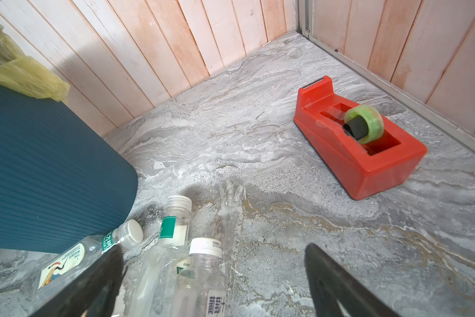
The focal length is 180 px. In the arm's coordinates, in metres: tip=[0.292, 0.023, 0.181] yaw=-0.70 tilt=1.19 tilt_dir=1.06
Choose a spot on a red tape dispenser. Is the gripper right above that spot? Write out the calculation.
Red tape dispenser: at (358, 137)
Going straight down, the gripper lands at: (271, 284)
Error right in the picture ≈ 0.131 m
Error up in the picture ≈ 0.117 m
Picture right, in the arm's axes = (cos(yaw), sin(yaw)) = (cos(-0.70), sin(-0.70)) = (0.765, -0.644)
Picture up, in the arm's axes = (-sin(yaw), cos(yaw)) = (0.644, 0.765)
Move = error right × picture right + error up × picture up = 0.131 × (0.765, -0.644) + 0.117 × (0.644, 0.765) = (0.176, 0.005) m
Target = tip + move = (0.292, 0.023) + (0.176, 0.005) = (0.468, 0.028) m
Length of the move = √(0.176² + 0.005²) = 0.176 m
Lined up (within 0.02 m)? 0.176 ≥ 0.02, so no
